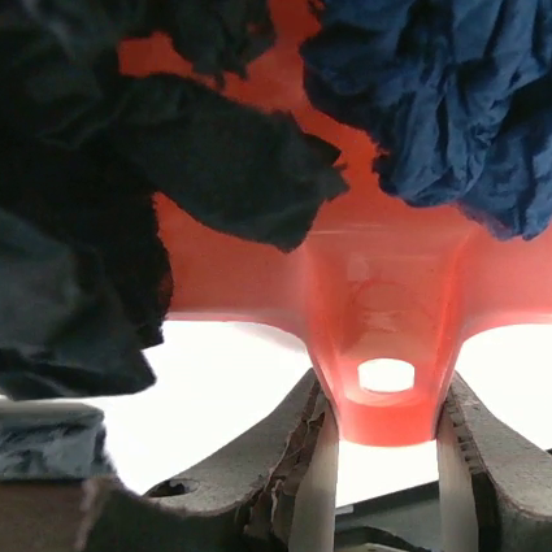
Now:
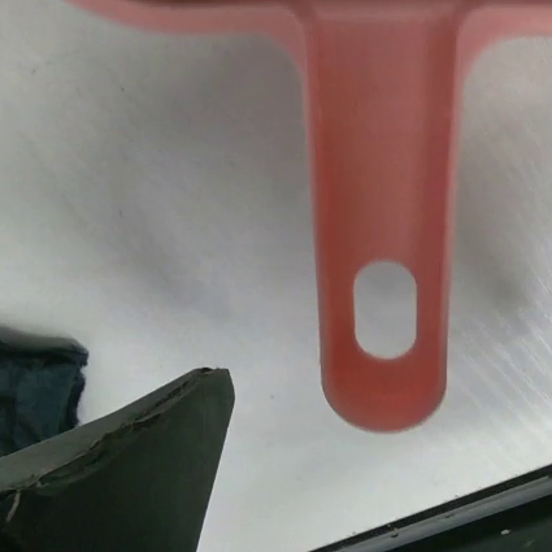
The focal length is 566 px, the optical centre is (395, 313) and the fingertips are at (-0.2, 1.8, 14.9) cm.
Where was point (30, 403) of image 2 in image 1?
[57, 453]
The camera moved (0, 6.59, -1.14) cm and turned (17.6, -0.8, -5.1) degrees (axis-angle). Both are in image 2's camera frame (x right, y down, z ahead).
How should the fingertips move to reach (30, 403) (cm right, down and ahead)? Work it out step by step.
Same point in image 1: (57, 453)
Lens distortion: small
Without the rotation = (57, 453) rotated by (-17.6, 0.8, 5.1) degrees = (5, 621)
Disparity in y = 621 − 403 = 218 px
Pixels from centre = 621 − 313 = 308 px
Depth = (focal length × move down − pixels from centre × move ahead) / disparity = (566 × 6.59 − 308 × (-1.14)) / 218 = (3729.94 − (-351.12)) / 218 = 4081.06 / 218 = 18.7 cm
Right of the camera = (x − centre x) × depth / focal length = (30 − 395) × 18.7 / 566 = -12.1 cm
Down from the camera = (y − centre y) × depth / focal length = (403 − 313) × 18.7 / 566 = 3.0 cm
Offset = (right, down, depth) − fingertips = (-12.1, 3.0, 18.7) − (-0.2, 1.8, 14.9) = (-11.9, 1.2, 3.8) cm
Is that point where the fingertips would close? no
